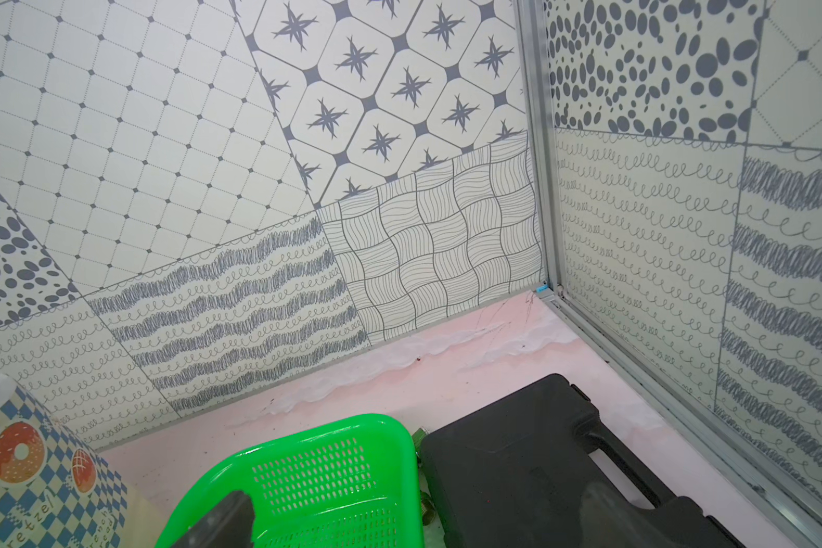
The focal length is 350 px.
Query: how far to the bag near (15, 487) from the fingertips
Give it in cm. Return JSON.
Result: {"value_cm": 36}
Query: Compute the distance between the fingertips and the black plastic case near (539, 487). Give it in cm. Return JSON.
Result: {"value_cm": 26}
